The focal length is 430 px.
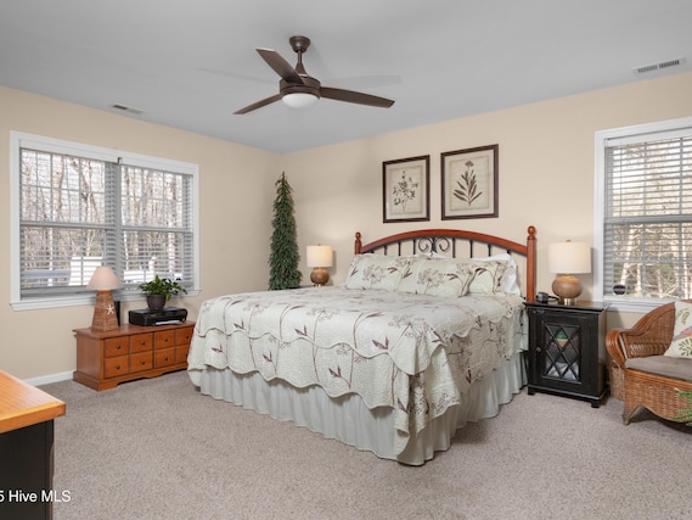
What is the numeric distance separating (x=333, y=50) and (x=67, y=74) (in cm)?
217

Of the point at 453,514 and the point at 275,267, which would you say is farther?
the point at 275,267

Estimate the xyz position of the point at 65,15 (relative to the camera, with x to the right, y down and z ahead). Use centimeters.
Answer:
(-168, -146, 259)

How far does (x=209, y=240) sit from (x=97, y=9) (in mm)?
3041

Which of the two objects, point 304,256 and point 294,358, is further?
point 304,256

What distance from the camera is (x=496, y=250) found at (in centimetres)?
437

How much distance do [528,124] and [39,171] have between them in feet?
15.1

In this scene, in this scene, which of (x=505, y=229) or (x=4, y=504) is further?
(x=505, y=229)

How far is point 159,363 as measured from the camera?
419cm

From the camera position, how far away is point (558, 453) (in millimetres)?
2513

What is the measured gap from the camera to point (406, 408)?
2.27m

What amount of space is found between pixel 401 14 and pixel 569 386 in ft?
9.81

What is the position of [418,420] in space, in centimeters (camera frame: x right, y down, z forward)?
(39, 85, 229)

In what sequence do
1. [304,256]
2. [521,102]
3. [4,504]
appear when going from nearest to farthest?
1. [4,504]
2. [521,102]
3. [304,256]

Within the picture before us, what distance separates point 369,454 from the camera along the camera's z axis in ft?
8.30

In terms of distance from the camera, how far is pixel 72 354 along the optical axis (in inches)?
163

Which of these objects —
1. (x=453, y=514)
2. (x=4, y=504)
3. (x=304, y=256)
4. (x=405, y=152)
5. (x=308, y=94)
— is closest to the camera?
(x=4, y=504)

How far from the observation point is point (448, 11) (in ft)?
8.30

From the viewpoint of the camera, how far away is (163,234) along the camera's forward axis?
4.93 meters

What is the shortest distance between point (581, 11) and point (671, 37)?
31.8 inches

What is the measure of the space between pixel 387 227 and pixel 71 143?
11.0ft

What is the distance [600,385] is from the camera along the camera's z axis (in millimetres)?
3306

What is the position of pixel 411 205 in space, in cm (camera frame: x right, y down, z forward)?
(75, -63, 493)
